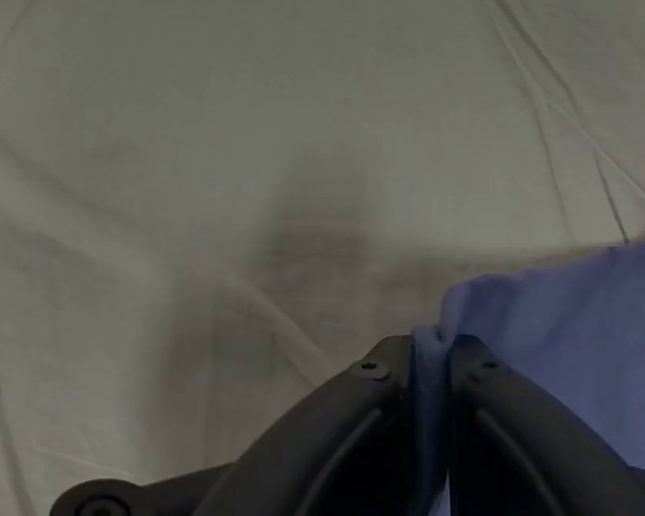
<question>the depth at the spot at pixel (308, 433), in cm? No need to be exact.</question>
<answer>The camera is 8 cm from the spot at pixel (308, 433).</answer>
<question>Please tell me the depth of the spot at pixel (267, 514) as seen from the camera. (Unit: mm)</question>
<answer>I'd estimate 60 mm.</answer>
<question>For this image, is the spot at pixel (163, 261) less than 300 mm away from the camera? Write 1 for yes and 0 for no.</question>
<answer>1</answer>
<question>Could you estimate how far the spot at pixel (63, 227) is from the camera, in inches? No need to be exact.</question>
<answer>8 in, roughly.</answer>
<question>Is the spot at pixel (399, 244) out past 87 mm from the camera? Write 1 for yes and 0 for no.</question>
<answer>1</answer>
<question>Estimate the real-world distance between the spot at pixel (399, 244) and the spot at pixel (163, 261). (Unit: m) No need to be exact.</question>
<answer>Just about 0.11 m.</answer>
